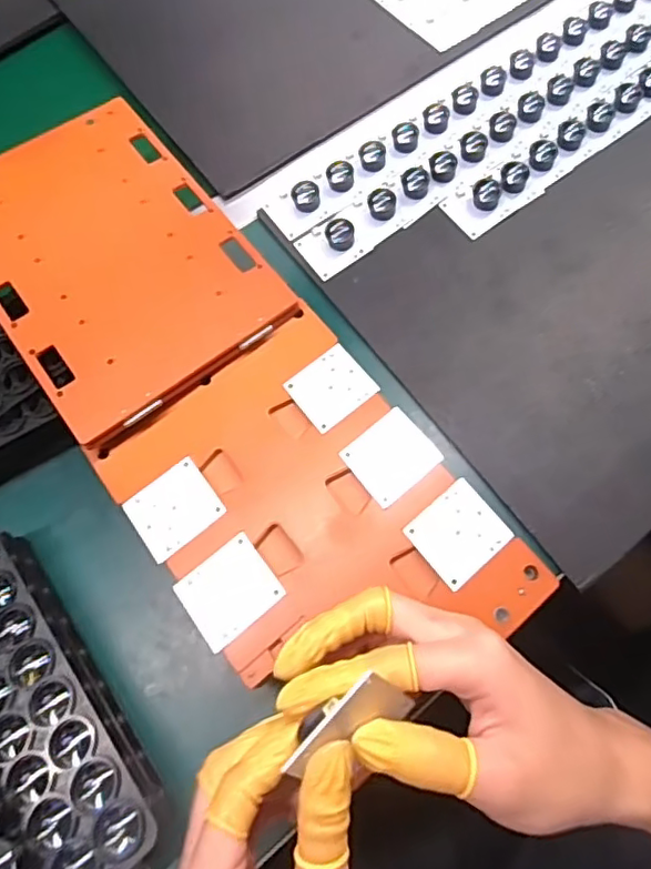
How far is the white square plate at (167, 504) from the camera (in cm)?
36.9
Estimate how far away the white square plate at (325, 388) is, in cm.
40.0
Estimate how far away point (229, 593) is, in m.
0.35
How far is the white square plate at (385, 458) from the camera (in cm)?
37.7
